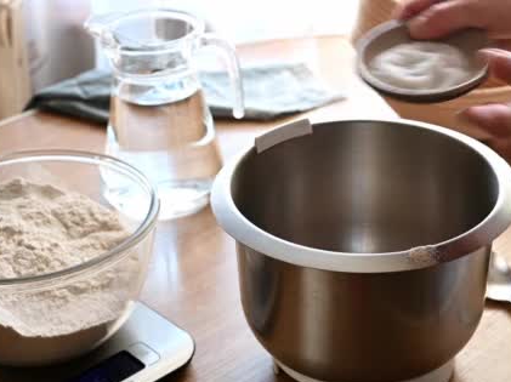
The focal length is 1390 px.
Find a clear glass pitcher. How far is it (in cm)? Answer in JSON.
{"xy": [163, 102], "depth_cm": 132.4}
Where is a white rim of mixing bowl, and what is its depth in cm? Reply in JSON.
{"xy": [370, 260], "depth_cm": 99.0}
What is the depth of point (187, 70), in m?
1.324
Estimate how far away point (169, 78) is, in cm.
132.1
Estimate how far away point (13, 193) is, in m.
1.205
